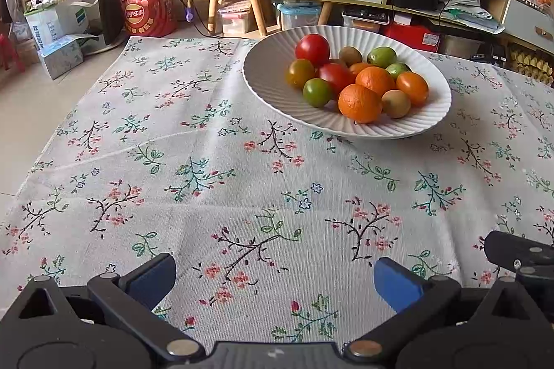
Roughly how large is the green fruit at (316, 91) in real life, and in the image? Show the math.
Physical span ≈ 2.7 cm
Edge pixels: (307, 81), (327, 103)
Span in the image = √((327 − 307)² + (103 − 81)²) = 30 px
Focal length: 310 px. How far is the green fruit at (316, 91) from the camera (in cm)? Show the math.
Distance = focal length × physical span ÷ span in the image = 310 × 2.7 ÷ 30 = 27.9 cm
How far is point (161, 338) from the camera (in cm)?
6.3
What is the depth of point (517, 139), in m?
0.28
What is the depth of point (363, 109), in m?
0.24
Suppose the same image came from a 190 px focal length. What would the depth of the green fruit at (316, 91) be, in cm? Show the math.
Distance = focal length × physical span ÷ span in the image = 190 × 2.7 ÷ 30 = 17.1 cm
